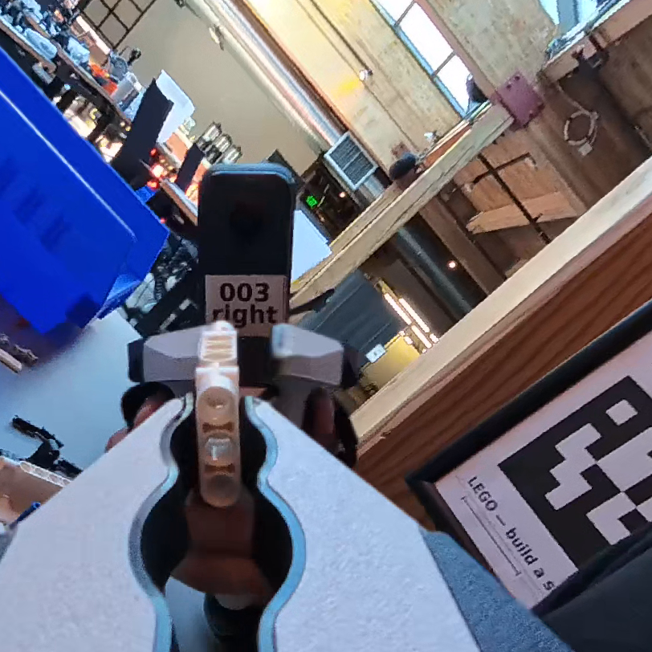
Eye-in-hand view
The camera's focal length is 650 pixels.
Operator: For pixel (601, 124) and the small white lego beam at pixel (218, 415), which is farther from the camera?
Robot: Pixel (601, 124) is more distant.
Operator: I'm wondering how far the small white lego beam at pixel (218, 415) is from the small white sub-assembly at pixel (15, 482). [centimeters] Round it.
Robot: Looks like 19cm.
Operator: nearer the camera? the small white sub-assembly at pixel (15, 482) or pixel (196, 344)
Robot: Pixel (196, 344) is nearer.
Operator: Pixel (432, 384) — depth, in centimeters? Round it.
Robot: It's about 87cm away.
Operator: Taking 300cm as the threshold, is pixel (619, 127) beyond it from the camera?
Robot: Yes.
